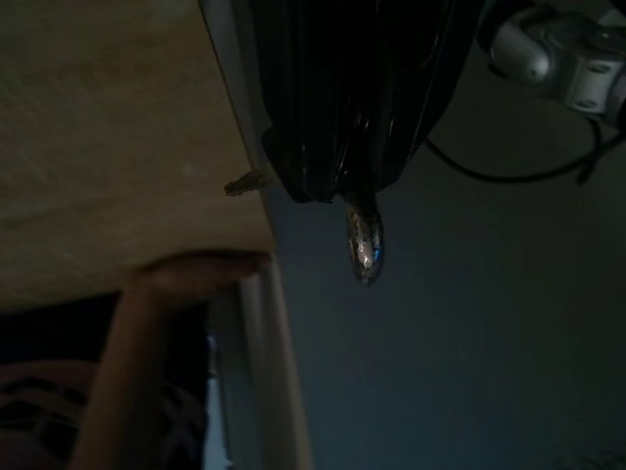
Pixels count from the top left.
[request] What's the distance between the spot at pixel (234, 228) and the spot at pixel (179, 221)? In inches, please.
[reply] 2.0
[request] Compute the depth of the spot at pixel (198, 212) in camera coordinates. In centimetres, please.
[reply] 32.4
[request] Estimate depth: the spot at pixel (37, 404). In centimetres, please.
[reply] 37.2
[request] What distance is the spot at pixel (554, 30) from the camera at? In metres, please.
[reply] 0.295
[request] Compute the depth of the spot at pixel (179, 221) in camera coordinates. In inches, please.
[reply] 13.1
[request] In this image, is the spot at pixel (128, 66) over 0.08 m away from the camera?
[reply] Yes.
